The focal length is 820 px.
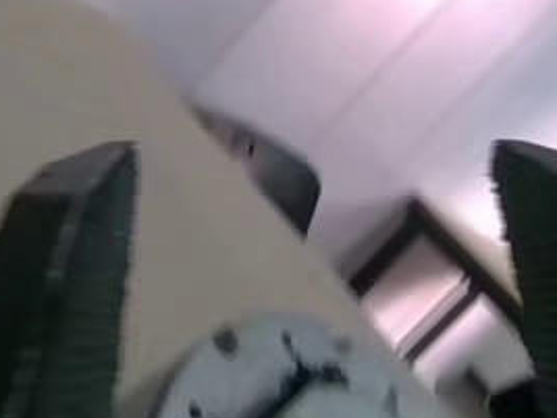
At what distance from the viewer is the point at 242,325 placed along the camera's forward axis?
0.557 feet

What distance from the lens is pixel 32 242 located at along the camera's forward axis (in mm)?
73

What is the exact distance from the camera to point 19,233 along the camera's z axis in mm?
75

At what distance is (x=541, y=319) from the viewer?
0.098m

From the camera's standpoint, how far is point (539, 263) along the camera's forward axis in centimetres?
9.7
